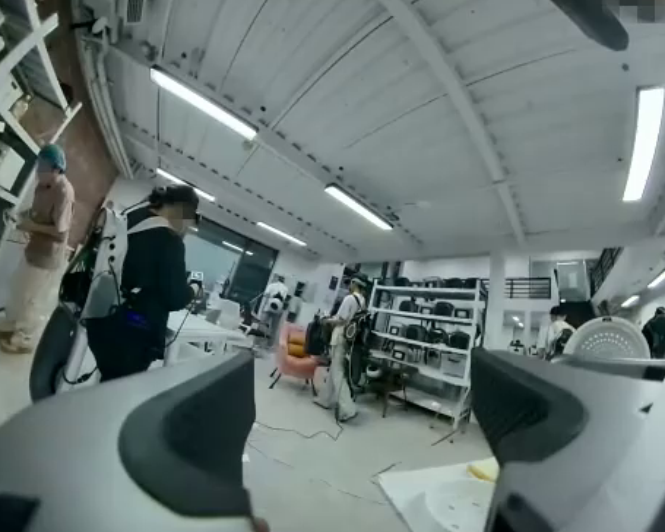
Query: Which of point column 382, row 402 and point column 246, row 127 is the camera farther from?
Result: Point column 382, row 402.
Query: distance point column 350, row 66 and point column 263, row 132
Result: 128 cm.
Query: Which is farther away in this picture, point column 464, row 165 or point column 263, row 132?
Result: Point column 263, row 132.
Query: which one closer to camera, point column 199, row 92 or point column 284, row 50?
Result: Point column 284, row 50.
Query: What's the depth of point column 350, row 66 in this frame?
Result: 136 cm.
